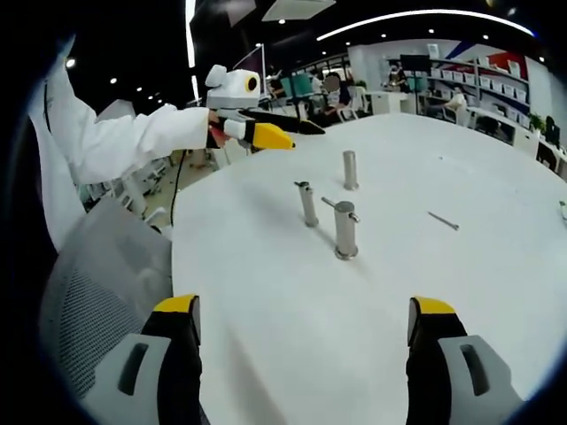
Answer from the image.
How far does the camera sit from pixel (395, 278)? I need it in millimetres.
Around 163 mm
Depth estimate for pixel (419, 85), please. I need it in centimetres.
Around 245.9 cm
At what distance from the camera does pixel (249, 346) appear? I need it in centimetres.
Around 13.9 cm
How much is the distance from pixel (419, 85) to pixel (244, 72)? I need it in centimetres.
Around 420.7 cm
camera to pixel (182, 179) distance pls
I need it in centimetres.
Around 331.9 cm
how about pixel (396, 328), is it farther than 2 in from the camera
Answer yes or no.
Yes
